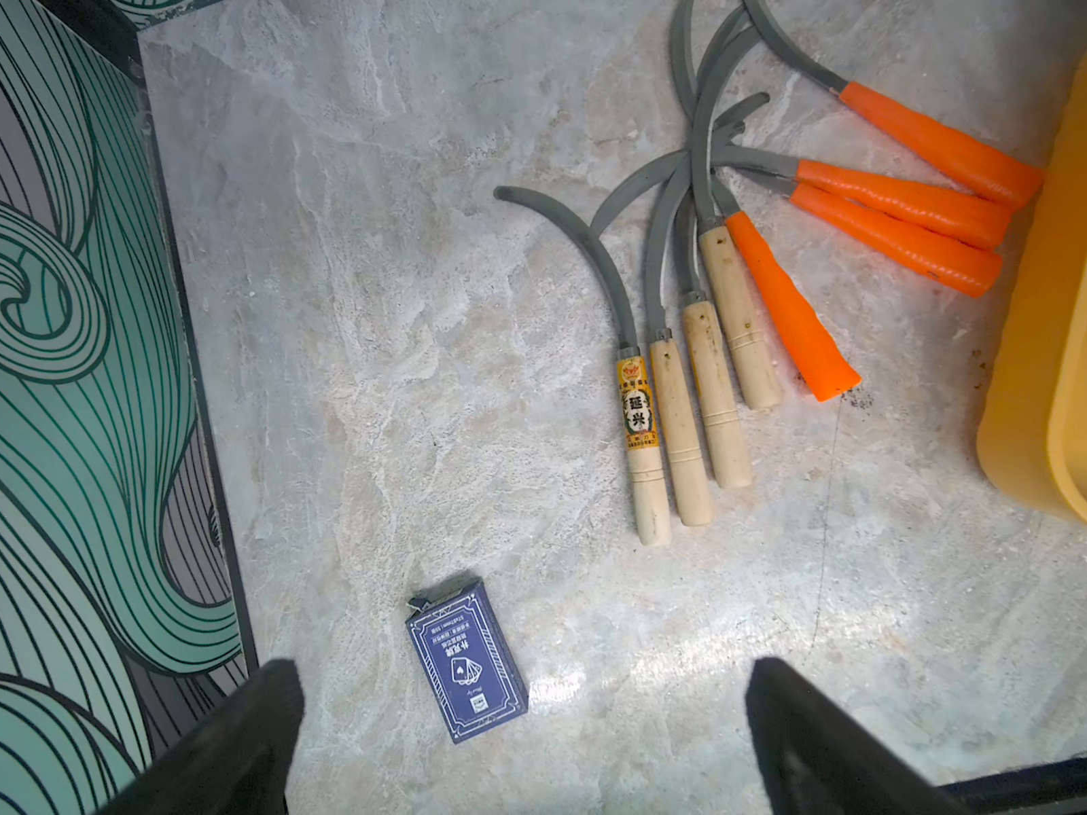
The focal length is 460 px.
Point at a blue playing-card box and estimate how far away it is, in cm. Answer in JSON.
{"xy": [477, 686], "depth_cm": 33.3}
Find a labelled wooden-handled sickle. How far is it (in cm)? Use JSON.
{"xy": [632, 371], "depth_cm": 33.4}
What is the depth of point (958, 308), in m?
0.34
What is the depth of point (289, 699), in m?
0.09
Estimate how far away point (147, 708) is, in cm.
32.7
